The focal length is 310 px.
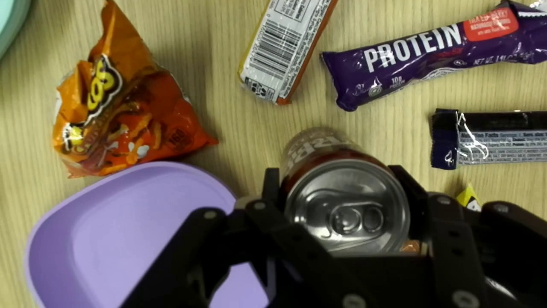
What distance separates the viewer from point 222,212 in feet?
0.39

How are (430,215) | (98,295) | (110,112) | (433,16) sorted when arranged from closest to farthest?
1. (430,215)
2. (110,112)
3. (433,16)
4. (98,295)

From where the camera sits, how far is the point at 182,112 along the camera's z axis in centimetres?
22.0

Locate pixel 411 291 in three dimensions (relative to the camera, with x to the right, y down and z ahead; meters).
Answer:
(0.036, 0.036, 0.082)

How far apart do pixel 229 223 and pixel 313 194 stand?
4.0cm

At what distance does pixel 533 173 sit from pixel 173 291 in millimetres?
272

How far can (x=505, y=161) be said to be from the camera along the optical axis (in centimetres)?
22.4

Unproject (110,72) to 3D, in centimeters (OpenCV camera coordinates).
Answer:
(-9.1, -4.5, 17.2)

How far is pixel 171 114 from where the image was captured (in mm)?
215

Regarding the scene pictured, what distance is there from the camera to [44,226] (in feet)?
0.80

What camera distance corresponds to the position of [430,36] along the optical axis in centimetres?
19.9

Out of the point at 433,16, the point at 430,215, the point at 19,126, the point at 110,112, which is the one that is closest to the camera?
the point at 430,215

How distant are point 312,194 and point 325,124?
0.11 meters

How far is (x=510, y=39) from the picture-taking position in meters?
0.20

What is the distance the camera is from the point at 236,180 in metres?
0.25

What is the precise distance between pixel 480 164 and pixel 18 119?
0.35m

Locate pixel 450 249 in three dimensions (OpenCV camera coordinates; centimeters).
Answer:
(4.9, 2.7, 8.9)

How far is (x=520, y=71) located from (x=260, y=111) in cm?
18.9

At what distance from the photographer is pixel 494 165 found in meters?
0.24

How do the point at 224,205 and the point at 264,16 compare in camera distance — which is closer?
the point at 264,16

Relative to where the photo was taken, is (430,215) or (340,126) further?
(340,126)

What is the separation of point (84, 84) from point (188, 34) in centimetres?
8.2

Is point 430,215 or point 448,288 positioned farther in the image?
point 430,215
